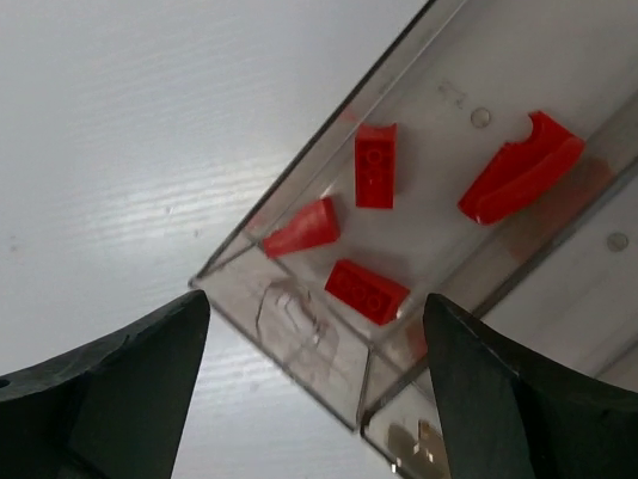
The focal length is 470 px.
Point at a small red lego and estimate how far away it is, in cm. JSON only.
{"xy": [525, 169], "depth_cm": 17.4}
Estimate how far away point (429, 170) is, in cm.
20.2
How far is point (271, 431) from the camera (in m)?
0.24
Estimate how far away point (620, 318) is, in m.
0.20
